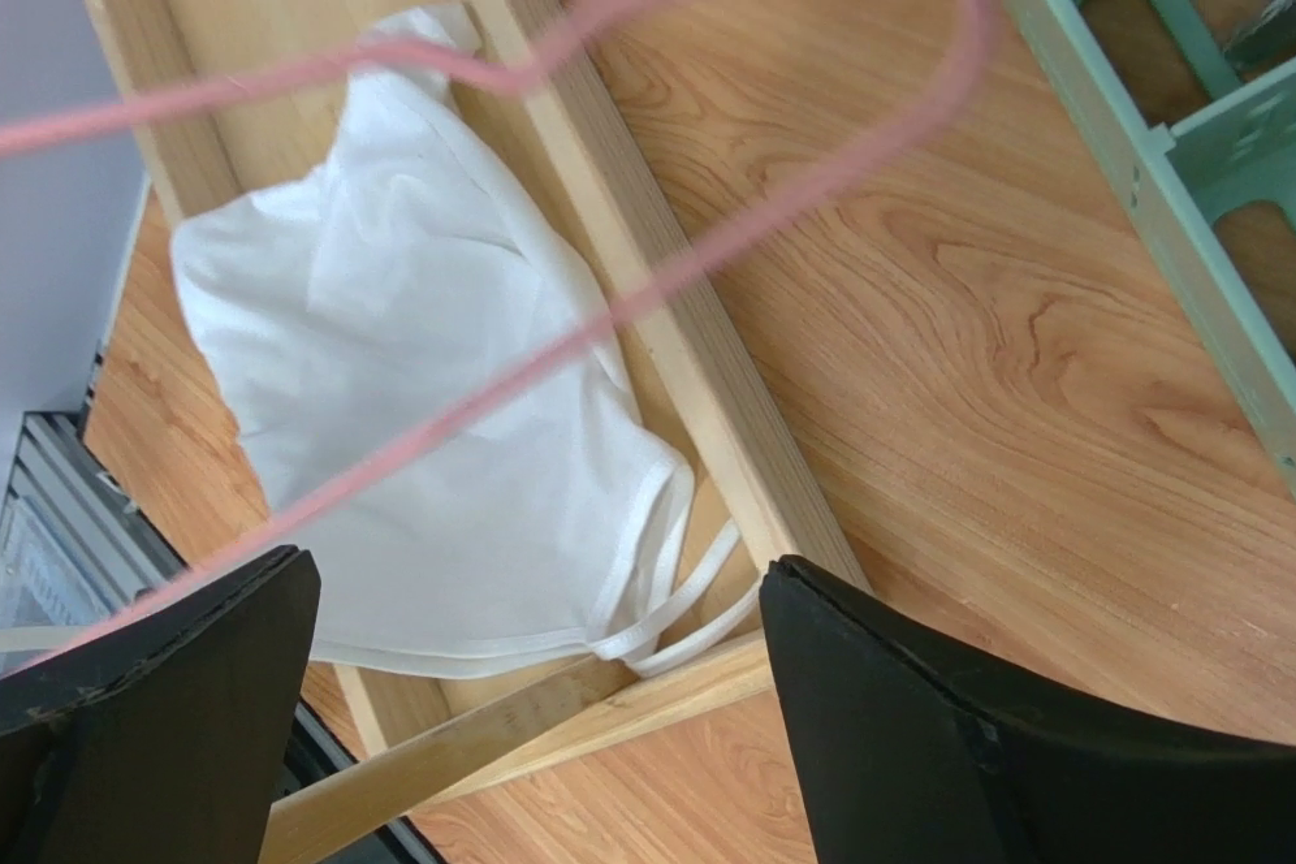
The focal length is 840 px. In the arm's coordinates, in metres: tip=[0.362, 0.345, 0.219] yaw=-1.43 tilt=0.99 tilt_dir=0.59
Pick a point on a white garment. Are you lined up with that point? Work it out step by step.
White garment: at (383, 277)
Going straight down, the gripper lands at: (839, 494)
Gap right in the picture ≈ -0.213 m
Gap up in the picture ≈ 0.102 m
Picture right, in the arm's axes = (cos(yaw), sin(yaw)) = (cos(-1.43), sin(-1.43)) = (0.140, -0.990)
Picture up, in the arm's axes = (-sin(yaw), cos(yaw)) = (0.990, 0.140)
Move = gap right * picture right + gap up * picture up = -0.213 * (0.140, -0.990) + 0.102 * (0.990, 0.140) = (0.071, 0.225) m
Goal = tip + move = (0.362, 0.345) + (0.071, 0.225) = (0.433, 0.570) m
Length of the move = sqrt(0.071^2 + 0.225^2) = 0.236 m
Lined up (within 0.02 m)? 0.236 >= 0.02, so no
